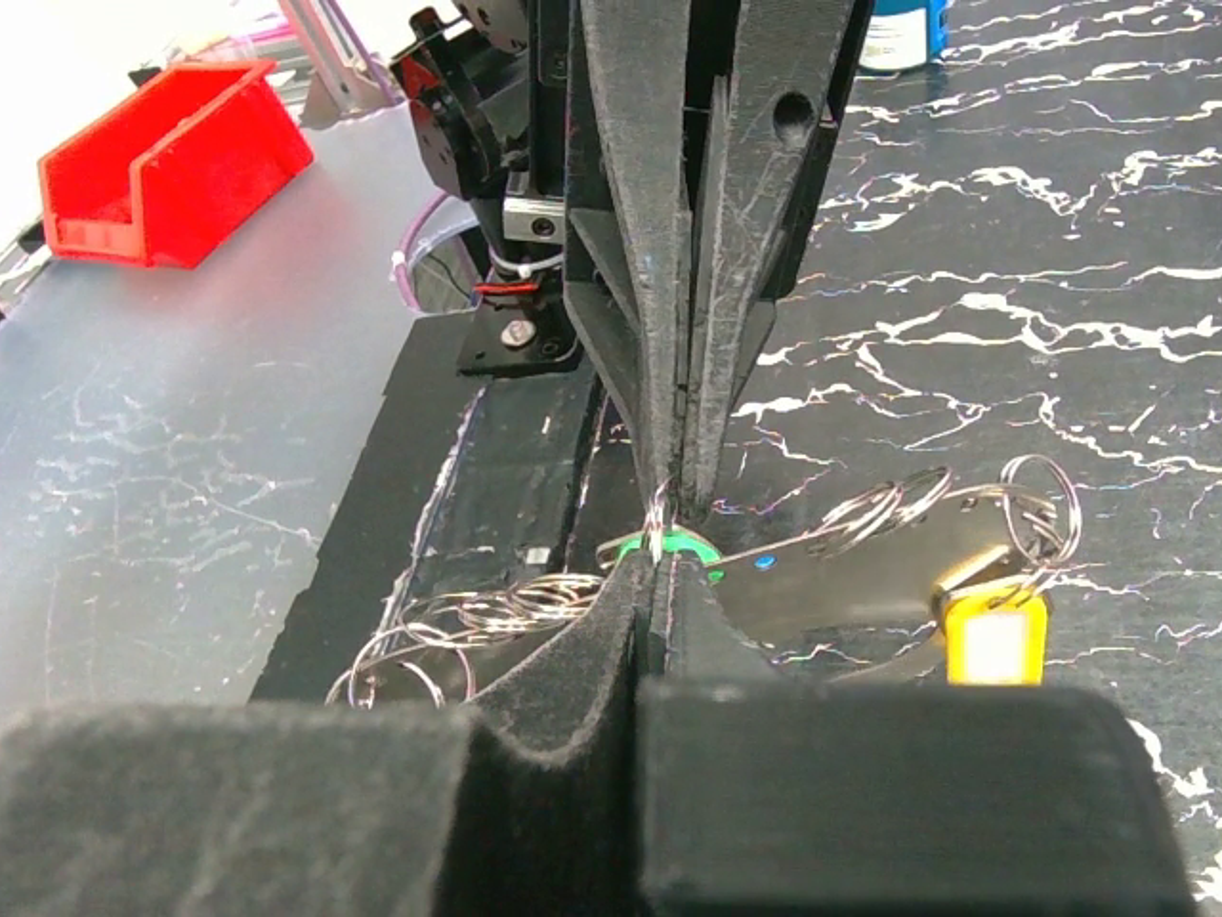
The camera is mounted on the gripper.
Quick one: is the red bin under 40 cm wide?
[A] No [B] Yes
B
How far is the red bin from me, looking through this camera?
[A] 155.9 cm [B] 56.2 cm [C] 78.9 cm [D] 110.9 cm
B
